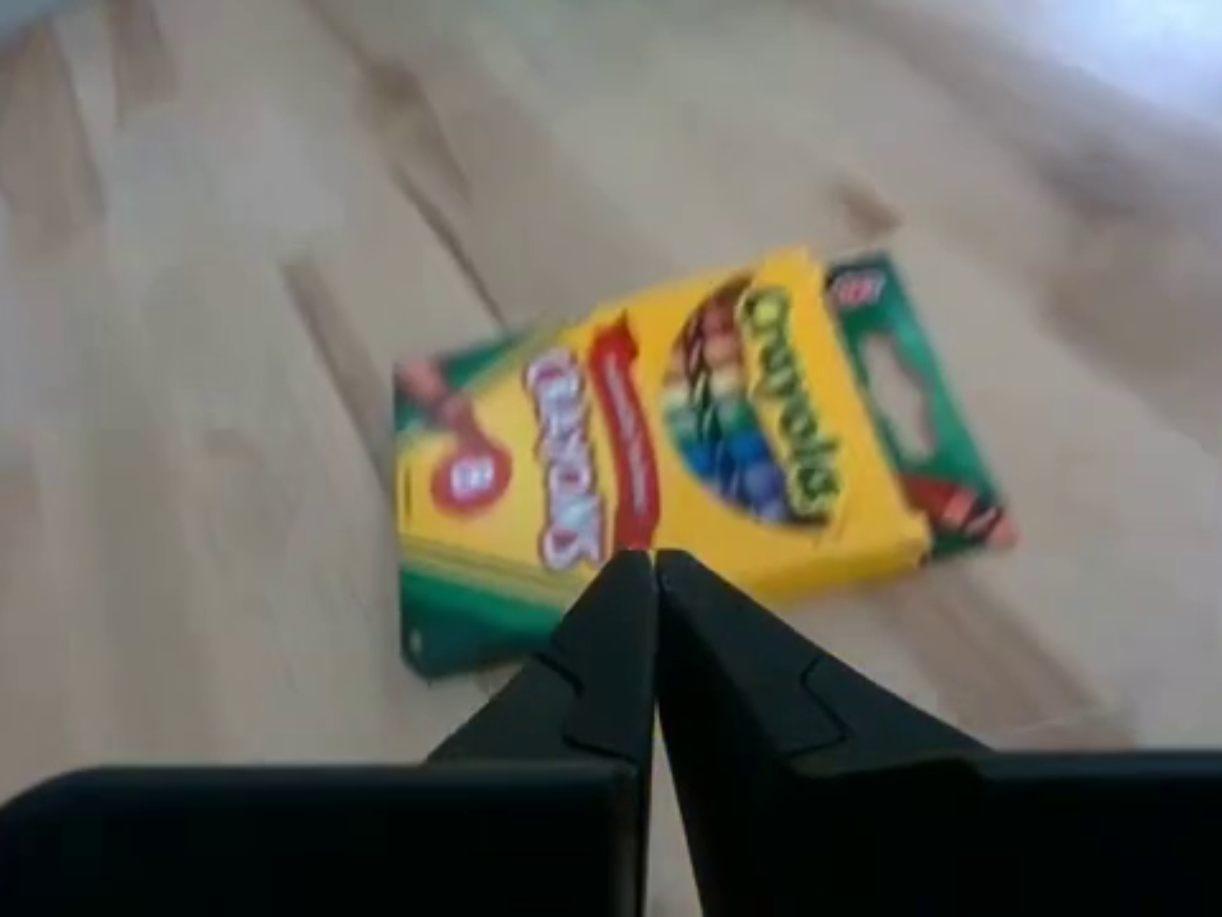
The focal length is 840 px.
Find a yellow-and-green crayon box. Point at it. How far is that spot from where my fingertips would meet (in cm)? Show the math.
Where the fingertips would meet: pixel (665, 597), depth ≈ 10.9 cm
Yellow-and-green crayon box: pixel (683, 459), depth ≈ 16.1 cm
Forward = object depth − fingertip depth = 16.1 − 10.9 = 5.2 cm
Right of the fingertips ≈ 0.9 cm
Down from the fingertips ≈ -1.8 cm
Straight-line distance = √(forward² + right² + down²) = √(5.2² + 0.9² + (-1.8)²) = 5.6 cm
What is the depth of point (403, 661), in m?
0.17
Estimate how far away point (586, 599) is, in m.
0.09
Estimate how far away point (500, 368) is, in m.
0.19
